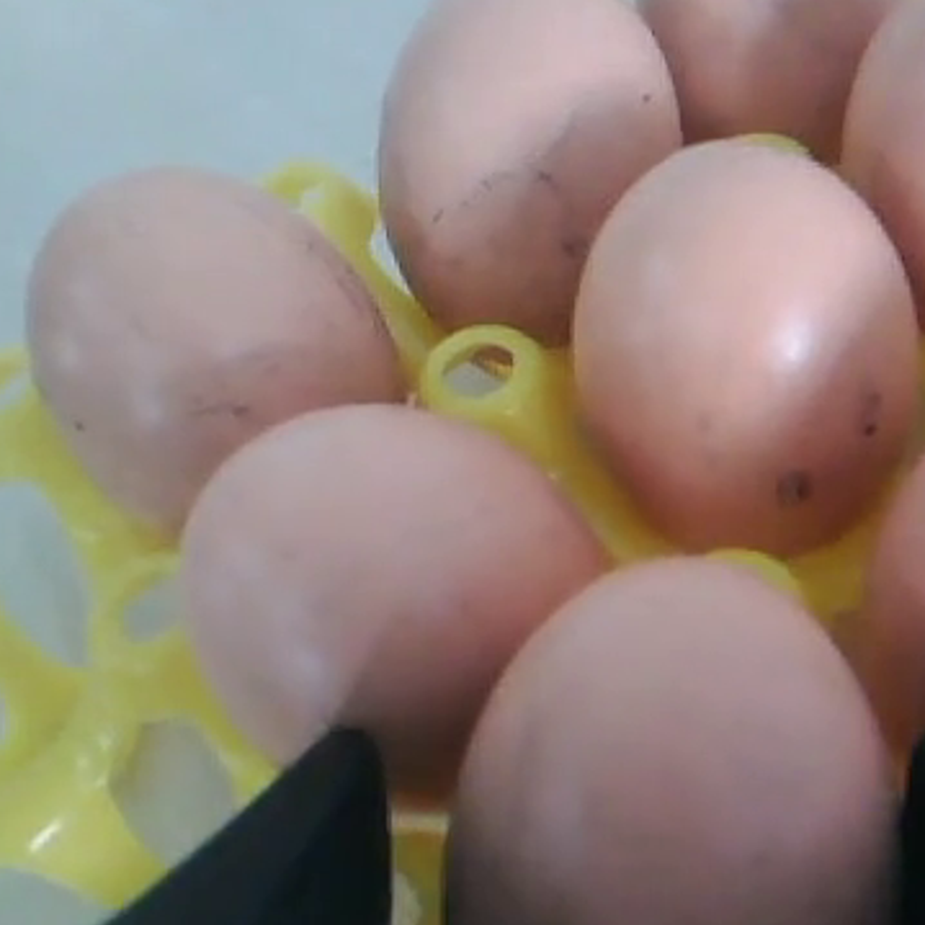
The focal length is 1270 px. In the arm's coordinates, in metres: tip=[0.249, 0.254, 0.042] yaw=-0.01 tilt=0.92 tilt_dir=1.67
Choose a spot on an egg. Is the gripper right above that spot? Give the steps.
Egg: at (676, 918)
Where the gripper would land: (649, 825)
Gap right in the picture ≈ 0.004 m
Gap up in the picture ≈ -0.013 m
Picture right, in the arm's axes = (cos(yaw), sin(yaw)) = (cos(-0.01), sin(-0.01)) = (1.000, -0.010)
Picture up, in the arm's axes = (-sin(yaw), cos(yaw)) = (0.010, 1.000)
Move = gap right × picture right + gap up × picture up = 0.004 × (1.000, -0.010) + (-0.013) × (0.010, 1.000) = (0.004, -0.013) m
New position = tip + move = (0.249, 0.254) + (0.004, -0.013) = (0.253, 0.241) m
Length of the move = √(0.004² + (-0.013)²) = 0.014 m
Lined up (within 0.02 m)? 0.014 < 0.02, so yes
